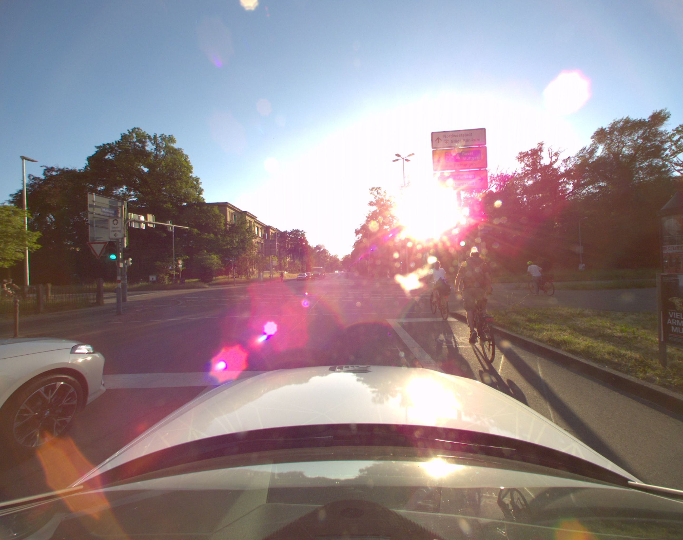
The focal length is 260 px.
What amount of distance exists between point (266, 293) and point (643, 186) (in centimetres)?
4996

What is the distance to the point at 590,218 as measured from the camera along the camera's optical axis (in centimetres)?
3899

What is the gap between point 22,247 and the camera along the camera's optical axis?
1410cm

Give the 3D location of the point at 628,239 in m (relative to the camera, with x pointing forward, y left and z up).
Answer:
(41.41, -45.80, 4.65)

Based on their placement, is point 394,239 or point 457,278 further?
point 394,239

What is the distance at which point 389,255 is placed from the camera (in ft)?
152

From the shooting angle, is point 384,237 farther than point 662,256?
Yes

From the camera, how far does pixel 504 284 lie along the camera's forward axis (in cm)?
2071

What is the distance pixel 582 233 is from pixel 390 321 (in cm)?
4333

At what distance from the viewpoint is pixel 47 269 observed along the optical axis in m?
40.6

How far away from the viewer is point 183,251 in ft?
146

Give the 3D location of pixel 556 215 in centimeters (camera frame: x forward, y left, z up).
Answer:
(3950, -3246, 804)

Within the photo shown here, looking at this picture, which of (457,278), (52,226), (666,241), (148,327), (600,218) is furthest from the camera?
(52,226)

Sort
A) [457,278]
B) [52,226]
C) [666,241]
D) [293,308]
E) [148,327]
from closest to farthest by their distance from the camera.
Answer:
[457,278] < [148,327] < [293,308] < [666,241] < [52,226]

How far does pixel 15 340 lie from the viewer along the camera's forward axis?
2.39 metres

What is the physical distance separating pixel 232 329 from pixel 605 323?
29.3 feet

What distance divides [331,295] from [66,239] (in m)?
52.6

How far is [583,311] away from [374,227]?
4832 cm

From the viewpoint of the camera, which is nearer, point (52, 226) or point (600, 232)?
point (600, 232)

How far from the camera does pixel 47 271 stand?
4044cm

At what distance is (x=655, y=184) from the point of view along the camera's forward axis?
33.1 metres

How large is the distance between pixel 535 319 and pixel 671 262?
1629 centimetres

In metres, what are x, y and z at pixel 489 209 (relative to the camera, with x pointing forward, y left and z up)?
(35.77, -20.08, 8.17)
